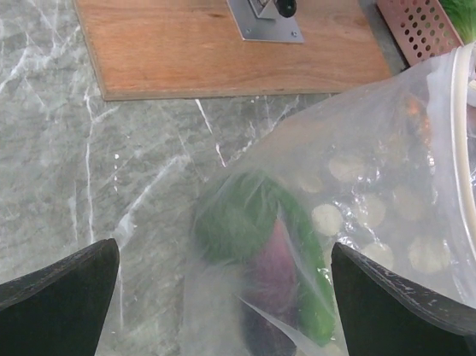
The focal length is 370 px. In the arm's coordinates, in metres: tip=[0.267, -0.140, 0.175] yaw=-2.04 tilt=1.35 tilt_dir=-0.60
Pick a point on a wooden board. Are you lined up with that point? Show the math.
Wooden board: at (171, 51)
Spot straight below the gripper: (125, 307)
Offset right in the picture ≈ 0.005 m
Offset up in the picture ≈ 0.245 m
Picture right, in the arm's axes = (cos(yaw), sin(yaw)) = (cos(-2.04), sin(-2.04)) = (-0.452, -0.892)
Picture up, in the arm's axes = (-sin(yaw), cos(yaw)) = (0.892, -0.452)
Move = offset right * picture right + offset up * picture up = 0.005 * (-0.452, -0.892) + 0.245 * (0.892, -0.452) = (0.216, -0.115) m
Target = tip + move = (0.267, -0.140) + (0.216, -0.115) = (0.483, -0.255) m
Distance to move = sqrt(0.216^2 + (-0.115)^2) = 0.245 m
Lined up (within 0.02 m)? 0.245 >= 0.02, so no
